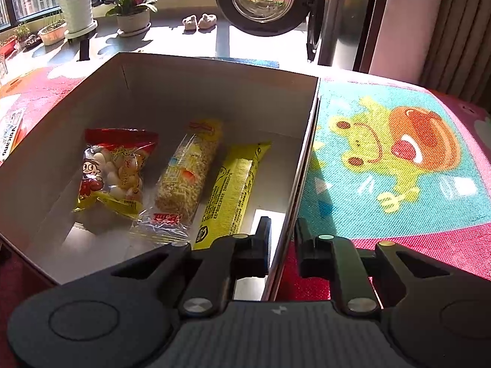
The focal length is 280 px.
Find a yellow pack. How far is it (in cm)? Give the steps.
Location: (227, 204)
Edge pixels: (212, 188), (247, 201)
Apparent size = √((247 − 212)² + (201 − 188)²) = 37 px
Real size ≈ 2.5 cm
Depth = focal length × real size / apparent size = 280 × 2.5 / 37 = 18.9 cm
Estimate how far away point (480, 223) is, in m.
0.20
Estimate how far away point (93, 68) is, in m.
0.31
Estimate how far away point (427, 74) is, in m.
0.42
